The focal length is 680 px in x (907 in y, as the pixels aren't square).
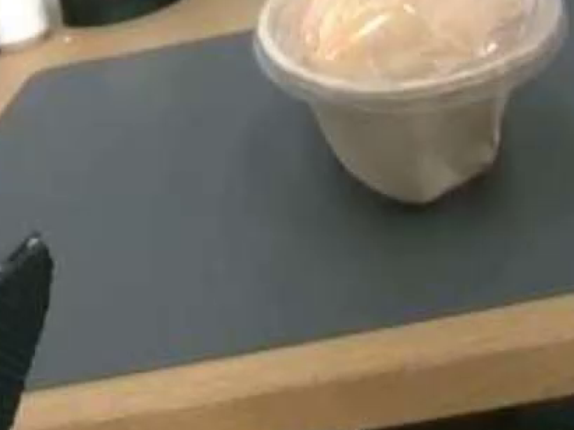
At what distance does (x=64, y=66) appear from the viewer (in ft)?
2.073

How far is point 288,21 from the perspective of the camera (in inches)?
15.60

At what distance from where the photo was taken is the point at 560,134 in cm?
37.5

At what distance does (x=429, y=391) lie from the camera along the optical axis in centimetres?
25.7

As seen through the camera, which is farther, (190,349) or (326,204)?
(326,204)

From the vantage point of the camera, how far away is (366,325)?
277 millimetres

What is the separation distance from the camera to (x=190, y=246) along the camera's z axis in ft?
1.136

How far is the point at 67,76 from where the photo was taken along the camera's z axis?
606mm

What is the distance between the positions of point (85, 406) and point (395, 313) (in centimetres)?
12.7

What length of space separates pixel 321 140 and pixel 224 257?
0.365ft

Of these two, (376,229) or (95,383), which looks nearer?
(95,383)

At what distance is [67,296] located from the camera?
32.9 cm

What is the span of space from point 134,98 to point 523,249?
1.087ft

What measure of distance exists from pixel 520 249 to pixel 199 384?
14.6 cm

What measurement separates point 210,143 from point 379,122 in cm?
17.0

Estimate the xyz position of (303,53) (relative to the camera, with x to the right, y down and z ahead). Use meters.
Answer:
(0.009, -0.069, 0.388)

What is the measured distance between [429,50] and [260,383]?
8.31 inches

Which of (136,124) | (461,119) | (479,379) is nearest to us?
(479,379)

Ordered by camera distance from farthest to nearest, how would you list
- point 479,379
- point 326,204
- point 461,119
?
1. point 326,204
2. point 461,119
3. point 479,379

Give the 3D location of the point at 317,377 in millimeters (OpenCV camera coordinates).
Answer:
(11, 46, 258)

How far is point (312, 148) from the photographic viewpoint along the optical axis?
41.4 cm

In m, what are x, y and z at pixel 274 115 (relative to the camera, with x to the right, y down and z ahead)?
(-0.009, -0.051, 0.463)

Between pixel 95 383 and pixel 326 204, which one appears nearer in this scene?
pixel 95 383
